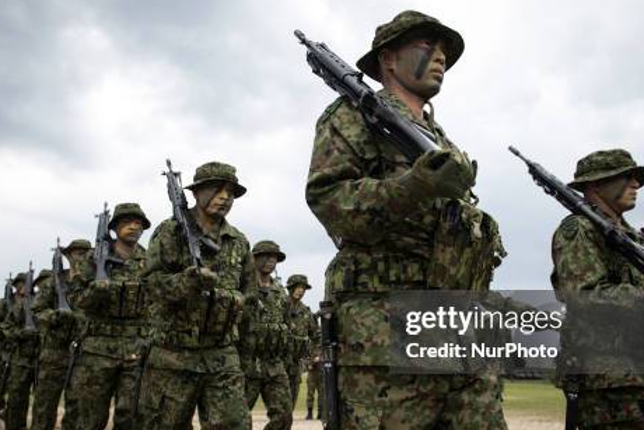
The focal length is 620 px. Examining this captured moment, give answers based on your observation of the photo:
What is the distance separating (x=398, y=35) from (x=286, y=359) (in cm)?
820

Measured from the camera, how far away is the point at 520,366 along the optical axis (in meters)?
4.11

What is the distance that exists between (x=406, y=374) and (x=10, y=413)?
925cm

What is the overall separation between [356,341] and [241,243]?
10.8 ft

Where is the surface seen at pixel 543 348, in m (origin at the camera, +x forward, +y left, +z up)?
(5.15, -1.85, -1.11)

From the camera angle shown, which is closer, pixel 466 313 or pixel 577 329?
pixel 466 313

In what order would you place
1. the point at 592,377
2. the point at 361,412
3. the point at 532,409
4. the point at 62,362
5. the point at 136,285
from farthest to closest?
the point at 532,409
the point at 62,362
the point at 136,285
the point at 592,377
the point at 361,412

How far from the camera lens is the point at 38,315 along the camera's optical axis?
9035mm

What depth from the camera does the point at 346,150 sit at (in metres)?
3.04

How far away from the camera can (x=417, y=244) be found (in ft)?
9.63

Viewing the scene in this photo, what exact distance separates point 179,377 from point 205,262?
106 cm

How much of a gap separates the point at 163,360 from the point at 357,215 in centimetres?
308

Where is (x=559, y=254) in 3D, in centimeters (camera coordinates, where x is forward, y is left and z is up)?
(482, -184, -31)

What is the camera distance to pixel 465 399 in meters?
2.75

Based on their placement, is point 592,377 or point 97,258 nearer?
point 592,377

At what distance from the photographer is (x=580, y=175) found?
5297 mm

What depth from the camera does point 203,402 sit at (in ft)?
17.1

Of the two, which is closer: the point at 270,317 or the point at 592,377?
the point at 592,377

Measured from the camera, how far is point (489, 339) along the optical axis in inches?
117

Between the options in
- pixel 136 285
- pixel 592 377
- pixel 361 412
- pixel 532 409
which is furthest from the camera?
pixel 532 409

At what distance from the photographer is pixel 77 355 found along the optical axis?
6.92 m

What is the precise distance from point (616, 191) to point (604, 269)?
918mm

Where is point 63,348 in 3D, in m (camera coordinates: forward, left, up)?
(8.94, 3.78, -1.95)
